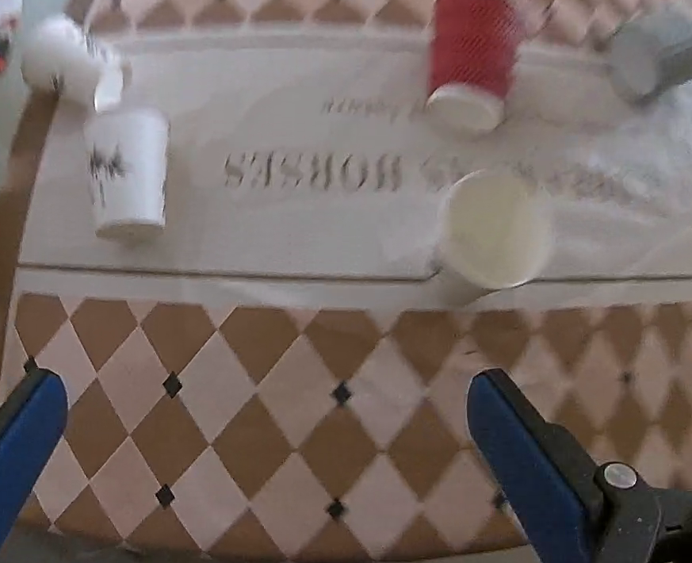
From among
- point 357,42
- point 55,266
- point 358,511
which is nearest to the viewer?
point 358,511

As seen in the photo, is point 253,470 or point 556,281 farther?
point 556,281

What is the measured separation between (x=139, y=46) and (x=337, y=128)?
0.22 m

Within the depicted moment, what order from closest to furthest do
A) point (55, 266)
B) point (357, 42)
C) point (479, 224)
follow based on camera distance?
point (479, 224) < point (55, 266) < point (357, 42)

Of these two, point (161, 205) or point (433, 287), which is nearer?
point (161, 205)

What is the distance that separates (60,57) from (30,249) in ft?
0.55

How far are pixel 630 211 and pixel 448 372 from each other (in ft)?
0.77

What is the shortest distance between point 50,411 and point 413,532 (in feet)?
0.96

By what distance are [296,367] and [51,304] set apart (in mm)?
199

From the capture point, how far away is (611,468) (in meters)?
0.08

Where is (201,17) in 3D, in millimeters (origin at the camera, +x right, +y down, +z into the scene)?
(-137, -261, 416)

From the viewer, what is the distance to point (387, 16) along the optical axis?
1.411ft

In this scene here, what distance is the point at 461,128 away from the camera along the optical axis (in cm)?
39.1

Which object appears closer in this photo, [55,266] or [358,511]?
[358,511]

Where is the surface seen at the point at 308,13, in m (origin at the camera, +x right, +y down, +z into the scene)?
(-0.029, -0.260, 0.424)

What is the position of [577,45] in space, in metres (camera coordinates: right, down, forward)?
(0.263, -0.243, 0.443)

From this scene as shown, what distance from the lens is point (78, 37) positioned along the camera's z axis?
334 mm

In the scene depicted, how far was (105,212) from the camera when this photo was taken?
30.4cm

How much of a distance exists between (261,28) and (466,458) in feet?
1.36

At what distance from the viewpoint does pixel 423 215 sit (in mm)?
377

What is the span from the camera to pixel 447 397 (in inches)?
13.50

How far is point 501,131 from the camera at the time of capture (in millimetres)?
404

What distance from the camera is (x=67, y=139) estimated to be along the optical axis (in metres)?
0.37
